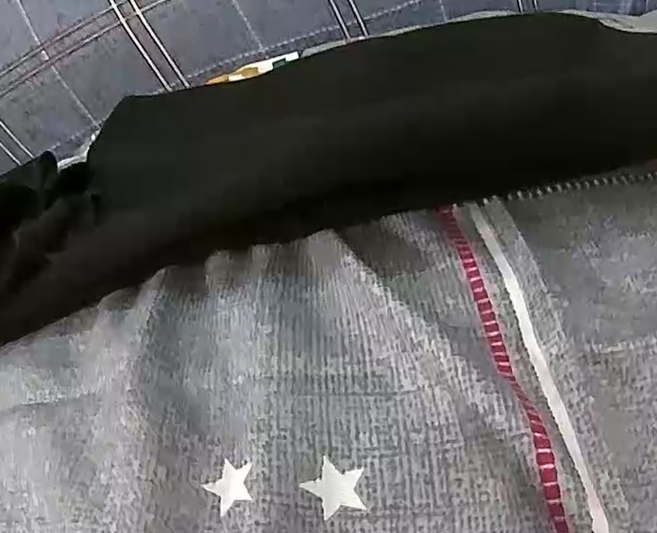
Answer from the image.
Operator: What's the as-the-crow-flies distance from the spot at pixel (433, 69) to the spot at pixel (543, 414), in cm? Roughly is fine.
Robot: 16 centimetres
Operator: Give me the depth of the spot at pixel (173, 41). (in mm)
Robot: 451 millimetres
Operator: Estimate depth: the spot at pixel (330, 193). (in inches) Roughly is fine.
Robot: 8 inches
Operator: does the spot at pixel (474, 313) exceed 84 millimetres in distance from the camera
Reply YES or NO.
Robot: YES
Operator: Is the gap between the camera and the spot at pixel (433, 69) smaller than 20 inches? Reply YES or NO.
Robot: YES
